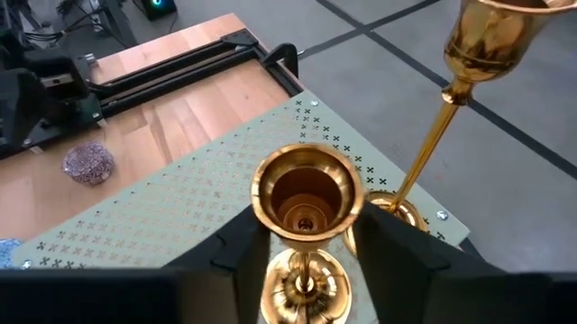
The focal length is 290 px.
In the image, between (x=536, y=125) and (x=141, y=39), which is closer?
(x=536, y=125)

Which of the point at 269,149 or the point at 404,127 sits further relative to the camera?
the point at 404,127

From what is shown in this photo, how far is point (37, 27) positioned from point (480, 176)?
108.29 inches

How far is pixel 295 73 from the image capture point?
1.926ft

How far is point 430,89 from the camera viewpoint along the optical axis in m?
1.717

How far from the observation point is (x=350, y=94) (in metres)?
1.722

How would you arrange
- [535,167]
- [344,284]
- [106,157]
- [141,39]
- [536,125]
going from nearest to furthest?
[344,284] < [106,157] < [535,167] < [536,125] < [141,39]

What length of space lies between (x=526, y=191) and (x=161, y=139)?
155.6 centimetres

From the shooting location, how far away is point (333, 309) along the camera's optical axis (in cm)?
20.2

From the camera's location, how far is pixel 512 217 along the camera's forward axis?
125.5 cm

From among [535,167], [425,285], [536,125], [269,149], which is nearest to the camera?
[425,285]

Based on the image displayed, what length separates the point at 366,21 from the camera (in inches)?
84.76

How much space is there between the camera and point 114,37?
1717 mm

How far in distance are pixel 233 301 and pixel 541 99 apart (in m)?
2.176

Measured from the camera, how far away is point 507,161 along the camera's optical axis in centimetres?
141.5

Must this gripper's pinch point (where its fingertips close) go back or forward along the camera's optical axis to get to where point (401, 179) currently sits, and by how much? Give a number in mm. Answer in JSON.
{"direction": "forward", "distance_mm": 158}

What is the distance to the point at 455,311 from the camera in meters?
0.052

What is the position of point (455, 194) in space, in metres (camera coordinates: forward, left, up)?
(1.327, -0.768, -0.155)

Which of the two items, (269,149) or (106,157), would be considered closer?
(269,149)

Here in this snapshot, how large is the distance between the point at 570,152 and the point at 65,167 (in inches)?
78.49

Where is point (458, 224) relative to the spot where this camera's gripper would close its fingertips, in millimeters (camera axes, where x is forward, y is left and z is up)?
(130, -130, -34)

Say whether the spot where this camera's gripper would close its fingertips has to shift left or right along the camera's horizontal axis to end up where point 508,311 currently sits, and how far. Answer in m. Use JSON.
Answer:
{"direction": "right", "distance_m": 0.021}

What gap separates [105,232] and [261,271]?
225 mm

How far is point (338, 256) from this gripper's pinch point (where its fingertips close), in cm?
13.7

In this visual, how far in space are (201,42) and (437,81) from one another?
1573mm

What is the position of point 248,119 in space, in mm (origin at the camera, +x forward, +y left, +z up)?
(503, 67, 72)

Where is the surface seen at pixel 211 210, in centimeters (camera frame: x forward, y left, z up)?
(26.0, 6.8, -4.4)
